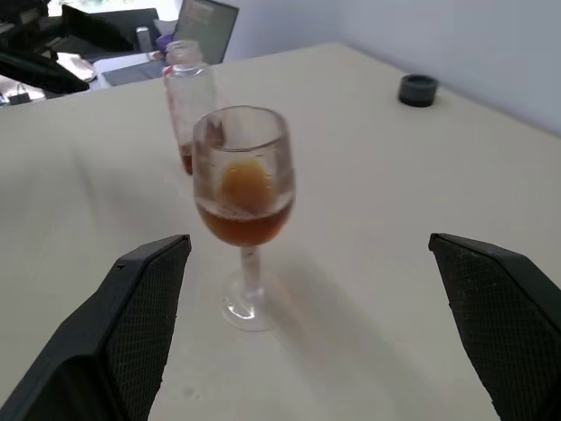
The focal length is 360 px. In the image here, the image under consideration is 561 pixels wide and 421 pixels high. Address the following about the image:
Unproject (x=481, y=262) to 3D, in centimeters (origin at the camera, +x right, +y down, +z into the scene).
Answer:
(4.5, 1.2, 8.0)

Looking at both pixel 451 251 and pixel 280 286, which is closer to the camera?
pixel 451 251

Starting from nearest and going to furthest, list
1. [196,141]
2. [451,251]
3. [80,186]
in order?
[451,251] → [196,141] → [80,186]

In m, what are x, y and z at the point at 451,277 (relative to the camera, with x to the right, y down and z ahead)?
(0.044, 0.017, 0.093)

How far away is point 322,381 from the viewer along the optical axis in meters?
0.273

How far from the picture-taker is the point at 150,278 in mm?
74

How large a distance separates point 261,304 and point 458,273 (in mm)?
252

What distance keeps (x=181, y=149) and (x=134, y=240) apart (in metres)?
0.136

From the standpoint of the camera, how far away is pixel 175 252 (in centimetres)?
9.1

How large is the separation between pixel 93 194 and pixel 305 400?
0.358 m

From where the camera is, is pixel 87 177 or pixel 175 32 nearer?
pixel 87 177

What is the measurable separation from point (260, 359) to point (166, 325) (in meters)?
0.224

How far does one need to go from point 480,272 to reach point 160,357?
0.241 feet

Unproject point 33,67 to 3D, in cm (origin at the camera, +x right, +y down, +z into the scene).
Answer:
(-18.9, -11.0, 27.1)

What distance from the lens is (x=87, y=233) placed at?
0.398m

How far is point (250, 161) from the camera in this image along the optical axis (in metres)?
0.217

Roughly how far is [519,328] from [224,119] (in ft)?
0.683

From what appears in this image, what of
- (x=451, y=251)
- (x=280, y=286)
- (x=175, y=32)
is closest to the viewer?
(x=451, y=251)

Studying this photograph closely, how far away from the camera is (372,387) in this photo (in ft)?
0.885

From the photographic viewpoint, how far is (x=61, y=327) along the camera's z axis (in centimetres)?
6.1

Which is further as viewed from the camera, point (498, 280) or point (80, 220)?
point (80, 220)

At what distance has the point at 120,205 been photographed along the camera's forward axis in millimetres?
434

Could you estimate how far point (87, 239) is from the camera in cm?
39.0
